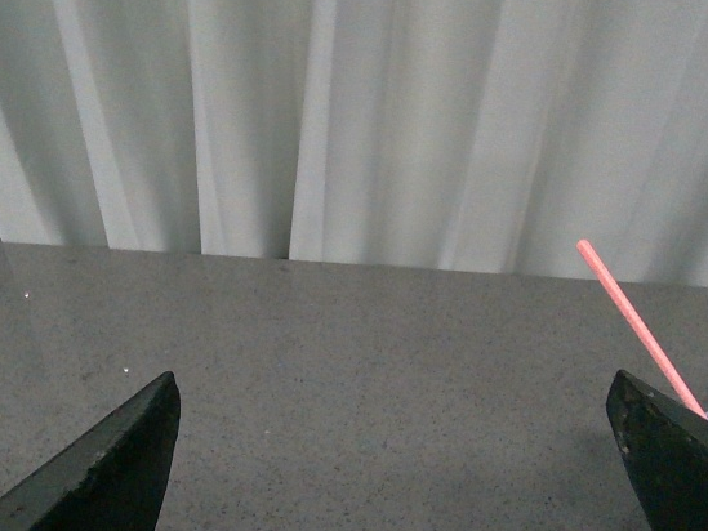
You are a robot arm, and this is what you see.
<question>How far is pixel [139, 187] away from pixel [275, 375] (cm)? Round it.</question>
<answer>34</answer>
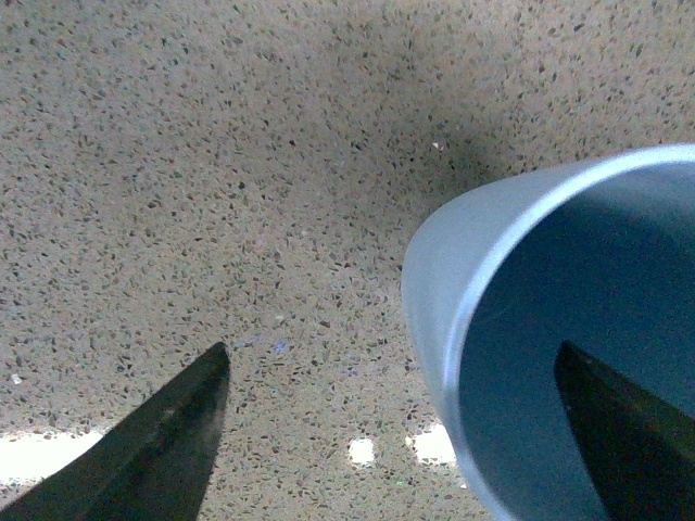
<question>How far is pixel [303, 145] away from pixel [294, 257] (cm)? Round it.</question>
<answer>4</answer>
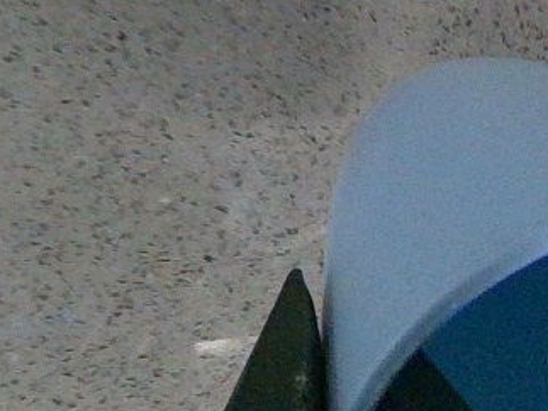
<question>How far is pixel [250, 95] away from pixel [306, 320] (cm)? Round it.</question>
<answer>14</answer>
